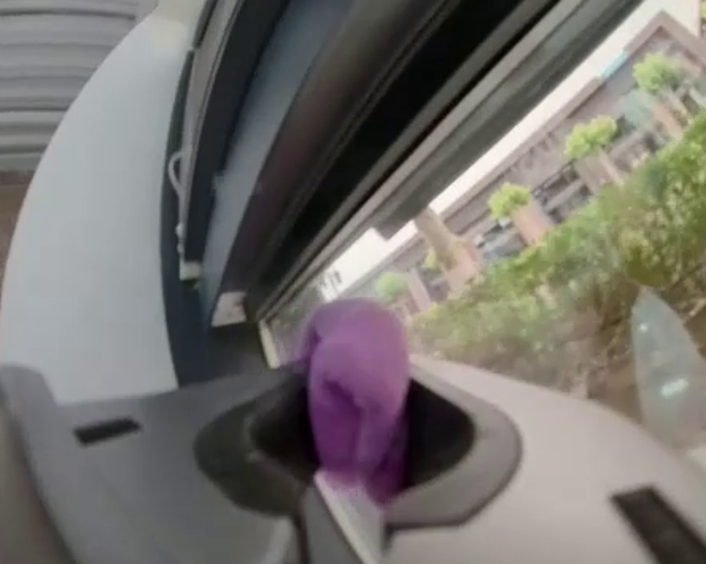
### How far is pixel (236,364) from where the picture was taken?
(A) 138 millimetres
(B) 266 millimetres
(B)

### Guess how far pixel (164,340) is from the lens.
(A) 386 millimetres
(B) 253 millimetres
(B)

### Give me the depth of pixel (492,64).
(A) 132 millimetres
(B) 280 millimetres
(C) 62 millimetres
(C)

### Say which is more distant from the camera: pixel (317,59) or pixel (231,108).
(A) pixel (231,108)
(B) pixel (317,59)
(A)

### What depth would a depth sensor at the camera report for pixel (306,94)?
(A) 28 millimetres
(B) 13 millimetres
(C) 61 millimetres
(C)

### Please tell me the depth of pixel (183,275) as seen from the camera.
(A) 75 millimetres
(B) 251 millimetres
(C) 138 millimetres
(B)

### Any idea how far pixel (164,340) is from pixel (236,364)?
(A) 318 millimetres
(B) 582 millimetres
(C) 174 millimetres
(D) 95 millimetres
(D)

